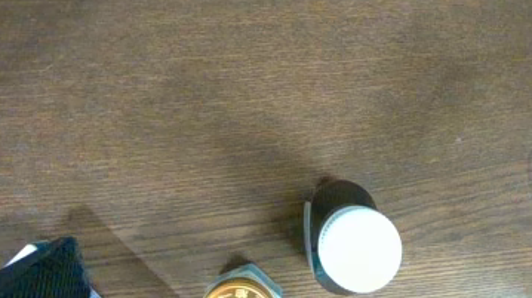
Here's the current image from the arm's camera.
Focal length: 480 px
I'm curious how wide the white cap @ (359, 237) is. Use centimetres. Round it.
About 3 centimetres across.
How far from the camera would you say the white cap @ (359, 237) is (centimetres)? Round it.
Roughly 18 centimetres.
